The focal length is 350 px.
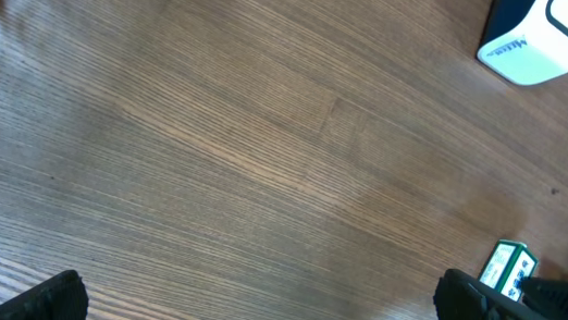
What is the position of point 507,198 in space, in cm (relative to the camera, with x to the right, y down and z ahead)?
(25.1, 4.4, 40.8)

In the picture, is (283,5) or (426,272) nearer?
(283,5)

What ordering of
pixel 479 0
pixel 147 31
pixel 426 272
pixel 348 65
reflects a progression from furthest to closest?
1. pixel 479 0
2. pixel 426 272
3. pixel 348 65
4. pixel 147 31

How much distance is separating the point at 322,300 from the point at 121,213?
186mm

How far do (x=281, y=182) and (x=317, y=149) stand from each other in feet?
0.148

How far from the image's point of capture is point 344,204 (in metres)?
0.326

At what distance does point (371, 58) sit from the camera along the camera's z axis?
1.133 feet

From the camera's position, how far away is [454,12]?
1.278ft

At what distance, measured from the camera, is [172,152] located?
0.269 meters

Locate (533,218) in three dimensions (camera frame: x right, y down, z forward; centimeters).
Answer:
(29.0, 6.8, 42.3)

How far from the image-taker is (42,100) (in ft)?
0.777

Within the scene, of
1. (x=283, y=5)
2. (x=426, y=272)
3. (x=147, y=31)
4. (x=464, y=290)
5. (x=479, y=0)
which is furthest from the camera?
(x=479, y=0)

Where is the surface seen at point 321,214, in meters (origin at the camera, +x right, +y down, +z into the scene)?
(0.033, 0.049, 0.316)

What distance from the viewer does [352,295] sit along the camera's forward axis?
0.325 meters

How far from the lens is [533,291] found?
0.355 meters

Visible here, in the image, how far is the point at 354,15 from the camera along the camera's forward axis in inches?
13.38

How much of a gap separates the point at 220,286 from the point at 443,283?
21.8 centimetres

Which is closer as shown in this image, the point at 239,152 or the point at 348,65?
the point at 239,152

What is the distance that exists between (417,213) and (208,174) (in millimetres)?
212

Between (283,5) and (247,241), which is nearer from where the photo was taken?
(247,241)

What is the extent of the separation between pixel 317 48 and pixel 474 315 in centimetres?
27.8

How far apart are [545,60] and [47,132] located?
0.451 metres

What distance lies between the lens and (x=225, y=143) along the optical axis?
0.938 feet
